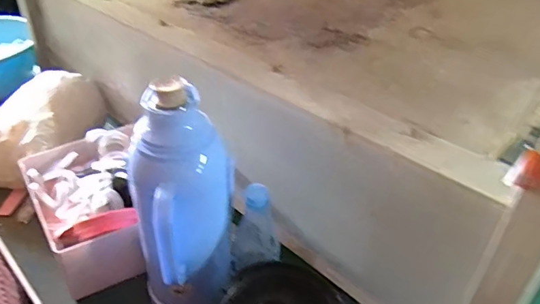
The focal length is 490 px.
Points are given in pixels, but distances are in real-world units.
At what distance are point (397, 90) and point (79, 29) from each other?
789mm

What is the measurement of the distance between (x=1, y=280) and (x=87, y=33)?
2.530ft

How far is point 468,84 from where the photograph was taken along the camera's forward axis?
66.9 centimetres

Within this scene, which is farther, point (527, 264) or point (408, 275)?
point (408, 275)

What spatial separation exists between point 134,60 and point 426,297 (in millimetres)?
778

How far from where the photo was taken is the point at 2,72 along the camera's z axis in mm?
1242

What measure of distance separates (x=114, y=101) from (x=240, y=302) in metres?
0.744

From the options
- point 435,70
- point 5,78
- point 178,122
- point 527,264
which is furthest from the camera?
point 5,78

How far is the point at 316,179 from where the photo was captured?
66.6cm

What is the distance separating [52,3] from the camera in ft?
3.748

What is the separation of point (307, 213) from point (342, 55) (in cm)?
23.0

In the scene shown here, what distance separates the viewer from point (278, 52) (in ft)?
2.449

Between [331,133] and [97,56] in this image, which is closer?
[331,133]

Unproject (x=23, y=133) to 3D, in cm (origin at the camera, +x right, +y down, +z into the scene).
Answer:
(-49.2, -4.1, 91.1)

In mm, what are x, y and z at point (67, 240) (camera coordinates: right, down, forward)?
(-317, 138, 714)

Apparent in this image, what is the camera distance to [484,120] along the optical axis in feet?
1.918

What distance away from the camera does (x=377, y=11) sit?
84.7cm

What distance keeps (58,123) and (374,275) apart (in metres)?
0.712

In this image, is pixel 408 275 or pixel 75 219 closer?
pixel 408 275

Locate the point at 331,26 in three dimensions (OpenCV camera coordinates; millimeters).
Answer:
(90, -192, 803)

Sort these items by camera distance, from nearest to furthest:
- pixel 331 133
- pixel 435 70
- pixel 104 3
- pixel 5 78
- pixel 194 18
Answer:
pixel 331 133 < pixel 435 70 < pixel 194 18 < pixel 104 3 < pixel 5 78

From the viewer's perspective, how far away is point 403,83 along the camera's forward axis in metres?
0.681

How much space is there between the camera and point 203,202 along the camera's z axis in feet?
2.034
